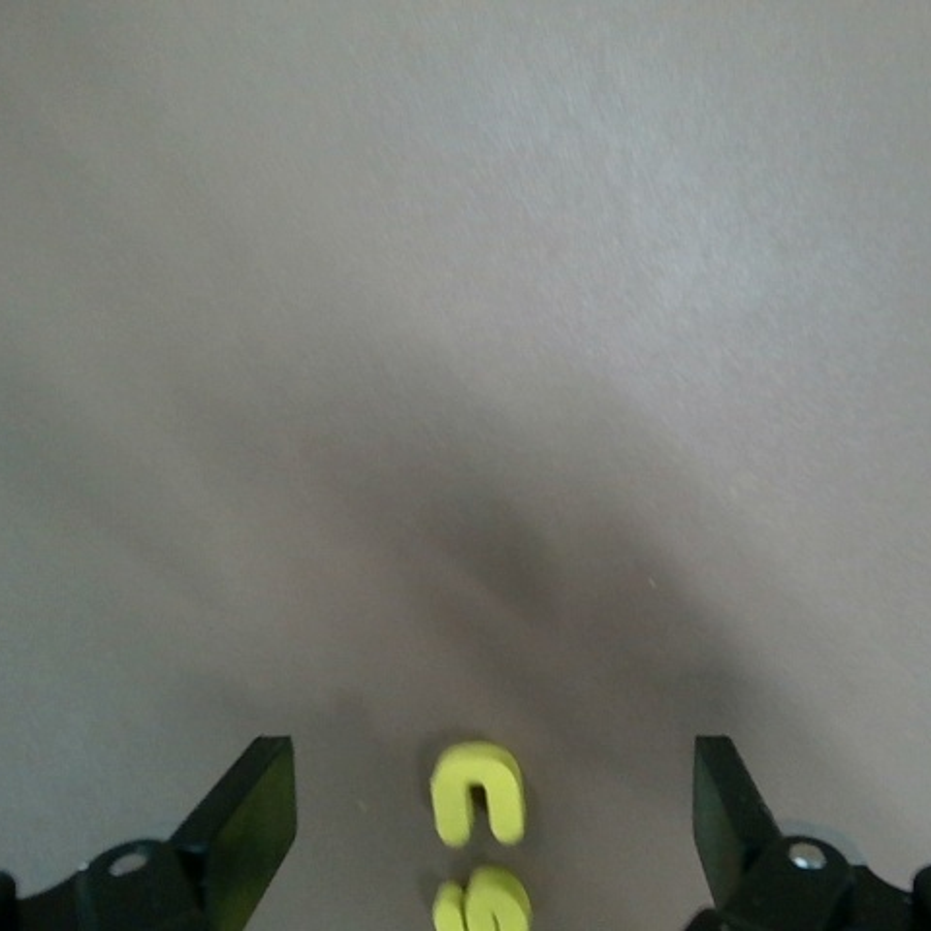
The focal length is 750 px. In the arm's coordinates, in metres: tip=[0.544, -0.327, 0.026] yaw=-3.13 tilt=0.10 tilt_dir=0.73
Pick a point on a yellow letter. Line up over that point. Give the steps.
Yellow letter: pixel (468, 765)
Where the gripper would land: (512, 687)
Offset right in the picture ≈ -0.011 m
Offset up in the picture ≈ -0.019 m
Picture right, in the arm's axes = (cos(yaw), sin(yaw)) = (cos(-3.13), sin(-3.13)) = (-1.000, -0.012)
Picture up, in the arm's axes = (-sin(yaw), cos(yaw)) = (0.012, -1.000)
Move = offset right * picture right + offset up * picture up = -0.011 * (-1.000, -0.012) + (-0.019) * (0.012, -1.000) = (0.011, 0.019) m
Target = tip + move = (0.544, -0.327) + (0.011, 0.019) = (0.555, -0.308) m
Length of the move = sqrt(0.011^2 + 0.019^2) = 0.022 m
Lined up before the move (within 0.02 m)? 0.022 >= 0.02, so no
